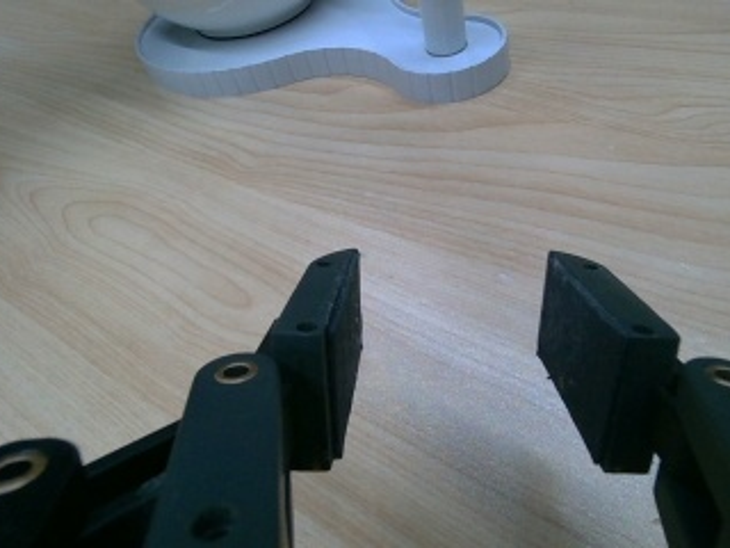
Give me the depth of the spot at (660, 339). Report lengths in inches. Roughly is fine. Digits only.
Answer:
3
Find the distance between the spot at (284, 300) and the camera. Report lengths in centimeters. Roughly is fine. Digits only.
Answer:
17
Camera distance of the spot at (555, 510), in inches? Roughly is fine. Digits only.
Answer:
4
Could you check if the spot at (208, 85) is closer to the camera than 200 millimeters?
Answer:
no
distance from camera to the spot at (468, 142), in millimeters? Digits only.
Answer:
206
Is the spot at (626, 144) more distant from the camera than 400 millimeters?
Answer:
no
